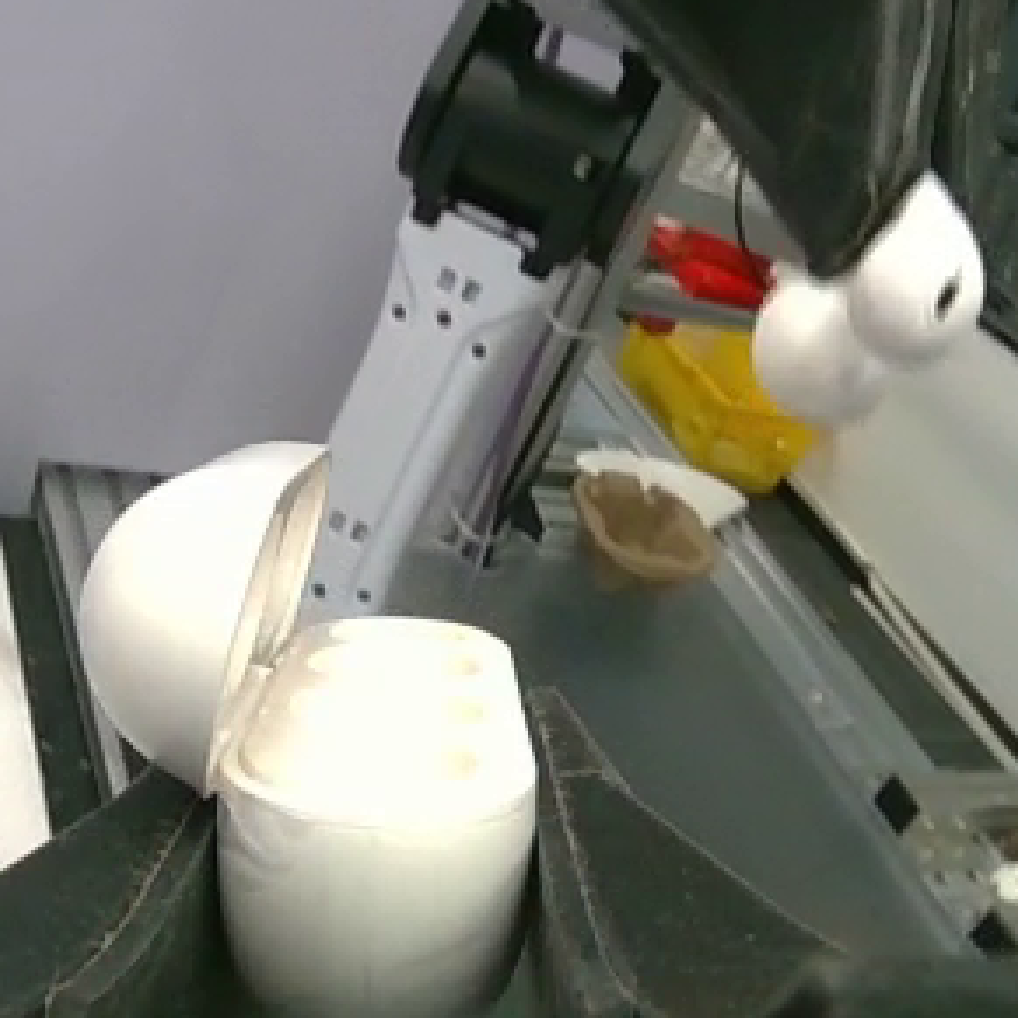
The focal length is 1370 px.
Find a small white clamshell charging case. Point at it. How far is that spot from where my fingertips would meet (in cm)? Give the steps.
Where the fingertips would meet: pixel (391, 718), depth ≈ 14.9 cm
Small white clamshell charging case: pixel (358, 753), depth ≈ 9.6 cm
Ahead = object depth − fingertip depth = 9.6 − 14.9 = -5.3 cm
Right of the fingertips ≈ 0.0 cm
Down from the fingertips ≈ -0.4 cm
Distance = √(ahead² + right² + down²) = √((-5.3)² + 0.0² + (-0.4)²) = 5.3 cm
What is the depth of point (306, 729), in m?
0.099
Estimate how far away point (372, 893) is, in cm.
9.3
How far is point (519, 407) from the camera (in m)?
0.911
